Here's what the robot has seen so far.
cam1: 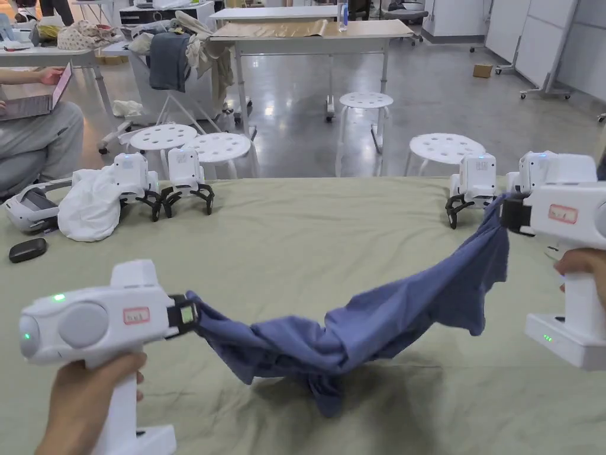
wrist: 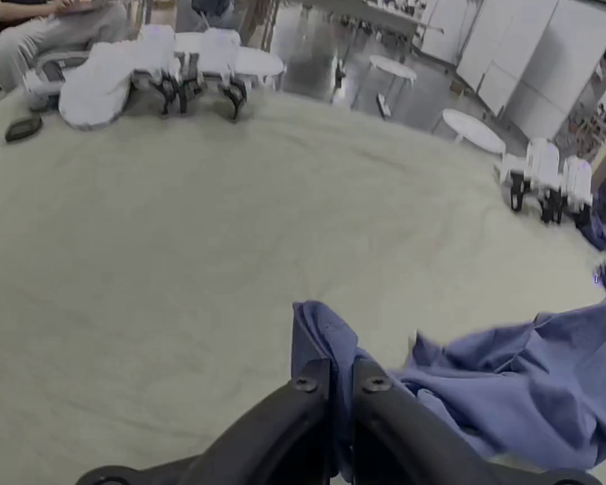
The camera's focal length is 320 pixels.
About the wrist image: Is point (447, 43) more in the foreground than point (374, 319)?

No.

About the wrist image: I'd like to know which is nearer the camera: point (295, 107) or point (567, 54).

Point (295, 107).

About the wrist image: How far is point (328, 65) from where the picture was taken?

2974 millimetres.

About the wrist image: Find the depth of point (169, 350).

313 millimetres.

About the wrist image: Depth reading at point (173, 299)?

357 millimetres.

